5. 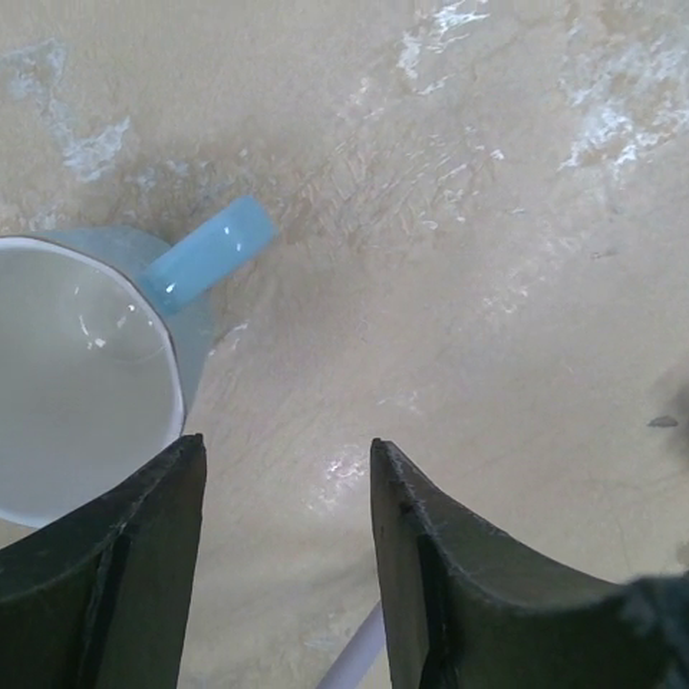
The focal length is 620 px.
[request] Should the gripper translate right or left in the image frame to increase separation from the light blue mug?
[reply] right
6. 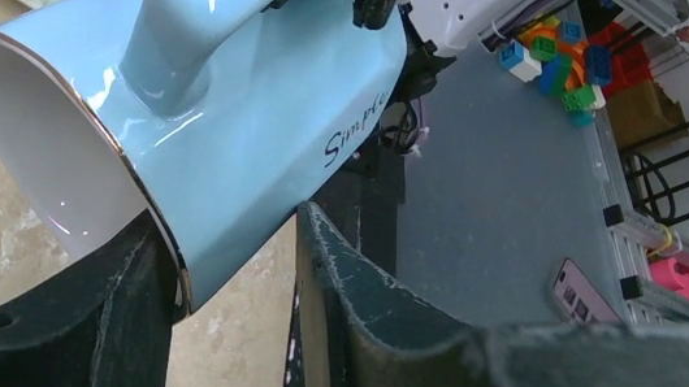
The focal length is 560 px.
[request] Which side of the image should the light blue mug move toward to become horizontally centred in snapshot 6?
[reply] right
